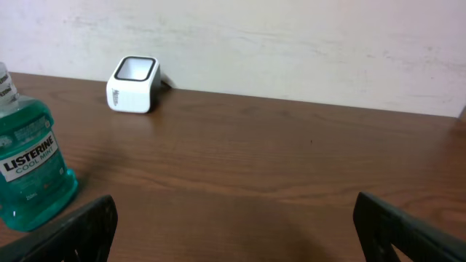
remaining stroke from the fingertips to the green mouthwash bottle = 12.2 centimetres
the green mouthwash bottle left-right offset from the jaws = 19.7 centimetres left
